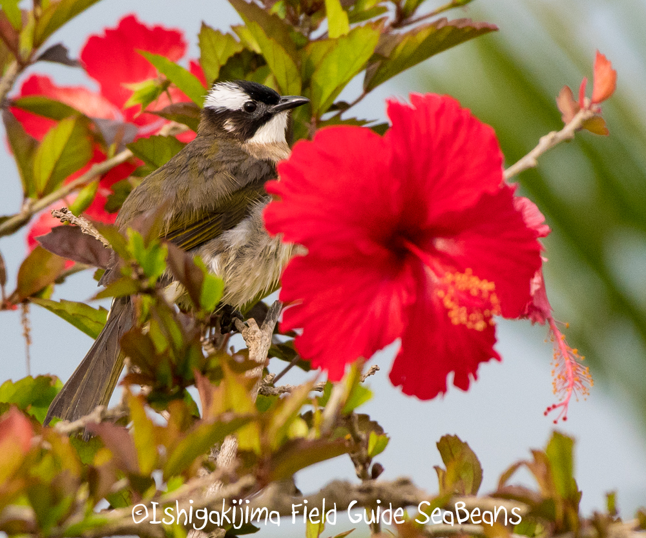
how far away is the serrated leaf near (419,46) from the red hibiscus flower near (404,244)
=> 17 cm
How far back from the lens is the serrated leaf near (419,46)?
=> 56 cm
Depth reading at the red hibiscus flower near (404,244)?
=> 42 cm
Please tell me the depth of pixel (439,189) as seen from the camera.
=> 41 cm
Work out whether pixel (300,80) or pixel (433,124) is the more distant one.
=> Pixel (300,80)
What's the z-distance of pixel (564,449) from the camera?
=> 38 cm
